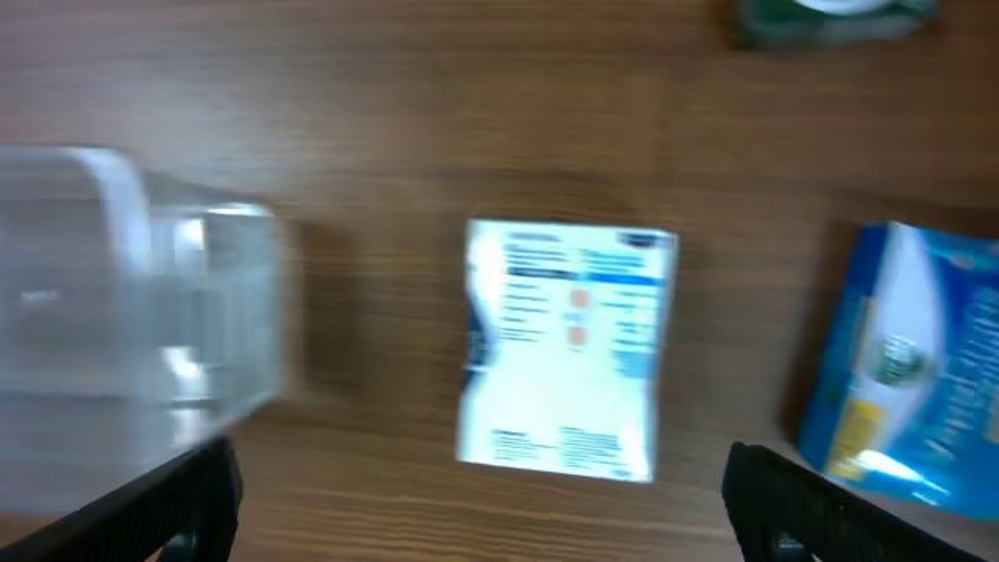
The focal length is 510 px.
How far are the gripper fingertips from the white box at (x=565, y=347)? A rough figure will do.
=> 12 centimeters.
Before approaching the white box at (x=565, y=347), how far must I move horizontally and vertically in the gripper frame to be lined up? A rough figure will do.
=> 3 centimeters to the right, then 4 centimeters down.
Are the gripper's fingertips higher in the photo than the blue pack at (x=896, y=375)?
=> No.
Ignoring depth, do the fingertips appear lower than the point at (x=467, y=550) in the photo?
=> No.
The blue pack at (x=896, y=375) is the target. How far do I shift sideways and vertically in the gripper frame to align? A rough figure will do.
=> 16 centimeters to the right, then 5 centimeters down.
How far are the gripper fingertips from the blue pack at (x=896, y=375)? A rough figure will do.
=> 20 centimeters.
